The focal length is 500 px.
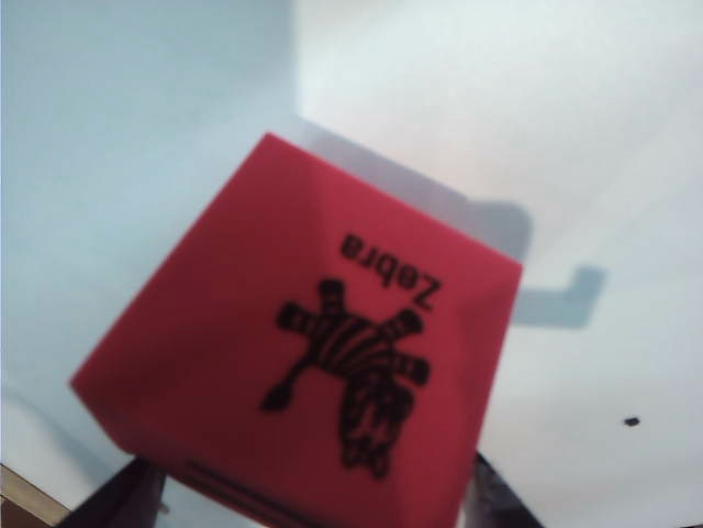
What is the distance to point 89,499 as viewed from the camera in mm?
79

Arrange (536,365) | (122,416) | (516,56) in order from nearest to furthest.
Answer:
(122,416) → (516,56) → (536,365)

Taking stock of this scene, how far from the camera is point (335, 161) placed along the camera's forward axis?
10.5 centimetres

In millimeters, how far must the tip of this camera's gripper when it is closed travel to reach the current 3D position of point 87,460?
121

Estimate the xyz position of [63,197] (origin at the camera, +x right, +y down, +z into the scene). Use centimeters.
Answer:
(-6.8, -1.6, 11.5)

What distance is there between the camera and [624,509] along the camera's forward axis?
0.168m

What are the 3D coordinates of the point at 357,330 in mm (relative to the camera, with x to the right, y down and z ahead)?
(0, 10, 74)

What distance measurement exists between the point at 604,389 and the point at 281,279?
0.106 metres

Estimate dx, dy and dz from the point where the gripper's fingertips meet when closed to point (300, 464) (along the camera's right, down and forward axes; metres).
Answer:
(0.001, -0.011, -0.027)

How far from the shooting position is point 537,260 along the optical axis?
11.6 centimetres

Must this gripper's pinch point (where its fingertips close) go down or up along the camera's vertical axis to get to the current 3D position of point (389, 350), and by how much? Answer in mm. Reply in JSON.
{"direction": "up", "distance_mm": 25}

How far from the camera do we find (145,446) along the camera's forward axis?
7.5 centimetres

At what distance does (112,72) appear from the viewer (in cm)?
9.8

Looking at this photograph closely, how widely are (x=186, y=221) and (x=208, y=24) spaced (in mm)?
44

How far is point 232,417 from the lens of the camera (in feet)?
0.221

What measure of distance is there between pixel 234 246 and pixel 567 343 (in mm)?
93

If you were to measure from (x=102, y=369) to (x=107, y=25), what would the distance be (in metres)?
0.066

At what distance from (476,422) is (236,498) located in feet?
0.126

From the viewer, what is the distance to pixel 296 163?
8.1 centimetres

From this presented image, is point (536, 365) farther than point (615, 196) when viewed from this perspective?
Yes

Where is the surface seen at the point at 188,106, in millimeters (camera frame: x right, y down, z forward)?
(-35, -32, 101)

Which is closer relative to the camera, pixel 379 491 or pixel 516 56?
pixel 379 491

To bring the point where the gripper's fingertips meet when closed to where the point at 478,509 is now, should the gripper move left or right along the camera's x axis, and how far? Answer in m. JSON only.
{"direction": "right", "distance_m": 0.030}

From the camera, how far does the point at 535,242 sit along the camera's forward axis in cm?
11.3

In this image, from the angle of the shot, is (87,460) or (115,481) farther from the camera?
(87,460)

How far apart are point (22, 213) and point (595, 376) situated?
5.92 inches

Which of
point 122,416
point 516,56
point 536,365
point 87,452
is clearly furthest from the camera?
point 87,452
